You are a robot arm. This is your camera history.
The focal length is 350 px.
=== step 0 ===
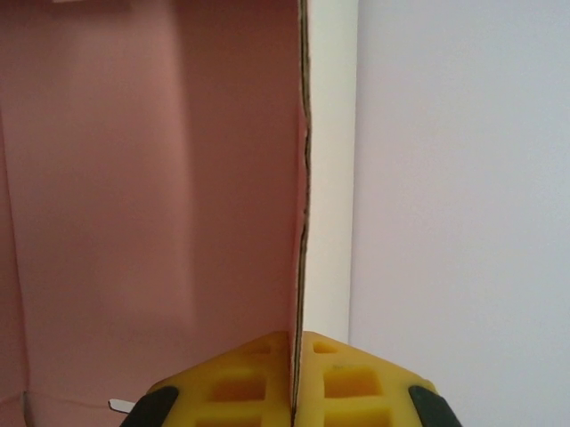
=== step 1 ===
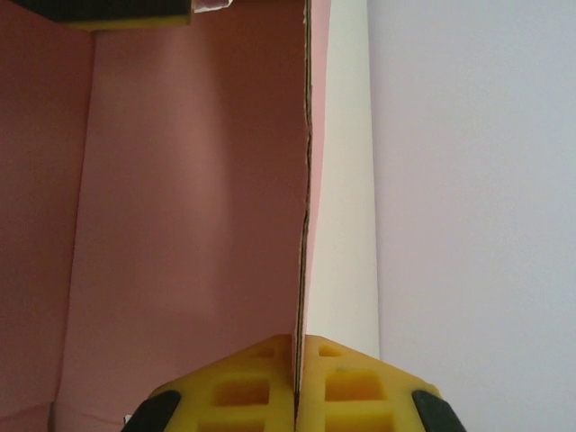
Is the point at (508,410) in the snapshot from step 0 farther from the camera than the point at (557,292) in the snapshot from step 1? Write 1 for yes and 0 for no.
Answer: 1
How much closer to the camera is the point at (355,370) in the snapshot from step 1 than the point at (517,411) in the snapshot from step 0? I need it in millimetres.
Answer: 495
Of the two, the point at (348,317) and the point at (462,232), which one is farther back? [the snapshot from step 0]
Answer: point at (348,317)
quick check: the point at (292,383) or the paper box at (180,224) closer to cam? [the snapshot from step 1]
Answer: point at (292,383)
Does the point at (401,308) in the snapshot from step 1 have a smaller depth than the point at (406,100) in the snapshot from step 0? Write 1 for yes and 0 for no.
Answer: 0
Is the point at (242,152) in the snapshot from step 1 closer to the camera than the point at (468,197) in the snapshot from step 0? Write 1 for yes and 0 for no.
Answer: 1
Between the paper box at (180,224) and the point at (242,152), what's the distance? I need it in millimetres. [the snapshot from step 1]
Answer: 36
